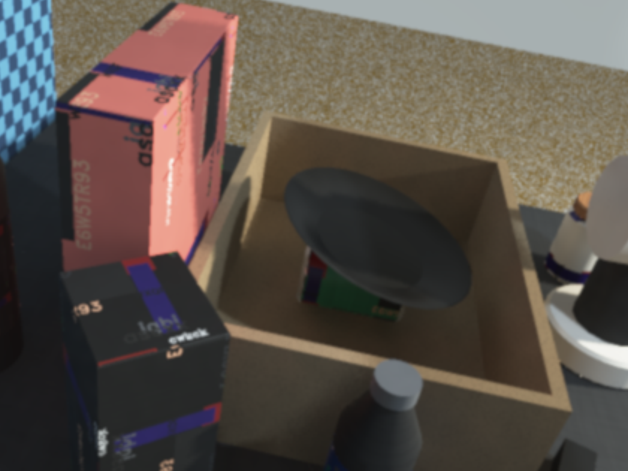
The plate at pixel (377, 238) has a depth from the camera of sixty-seven centimetres.
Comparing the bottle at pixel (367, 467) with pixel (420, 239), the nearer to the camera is the bottle at pixel (367, 467).
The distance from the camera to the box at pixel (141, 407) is thirty-five centimetres.
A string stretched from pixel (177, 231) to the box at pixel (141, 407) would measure fifteen centimetres.
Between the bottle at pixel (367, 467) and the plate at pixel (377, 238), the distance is thirty centimetres.
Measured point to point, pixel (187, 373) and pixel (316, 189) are thirty-five centimetres apart.
